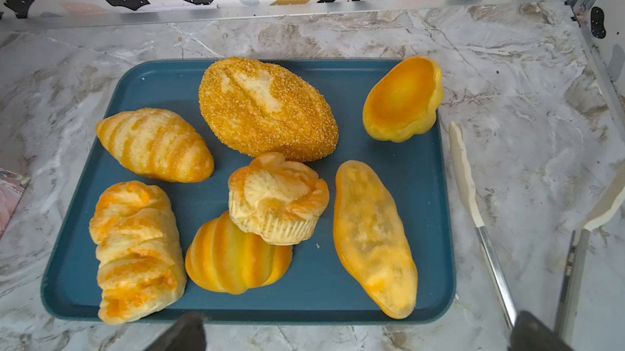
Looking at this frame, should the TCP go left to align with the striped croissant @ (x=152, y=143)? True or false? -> true
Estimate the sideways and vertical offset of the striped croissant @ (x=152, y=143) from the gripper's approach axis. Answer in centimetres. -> left: 19.4 cm and down: 4.5 cm
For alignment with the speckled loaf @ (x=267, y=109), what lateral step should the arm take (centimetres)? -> left: 8.3 cm
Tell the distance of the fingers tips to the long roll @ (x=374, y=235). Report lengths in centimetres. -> 17.7 cm
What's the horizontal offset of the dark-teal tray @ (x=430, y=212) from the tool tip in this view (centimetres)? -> right: 7.7 cm
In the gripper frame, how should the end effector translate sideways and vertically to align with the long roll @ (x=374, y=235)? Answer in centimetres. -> right: 1.7 cm and down: 9.6 cm
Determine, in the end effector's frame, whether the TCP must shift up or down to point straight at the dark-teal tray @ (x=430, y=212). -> down
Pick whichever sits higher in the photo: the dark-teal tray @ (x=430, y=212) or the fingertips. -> the dark-teal tray @ (x=430, y=212)
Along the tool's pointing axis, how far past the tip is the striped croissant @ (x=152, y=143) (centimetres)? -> 21.5 cm
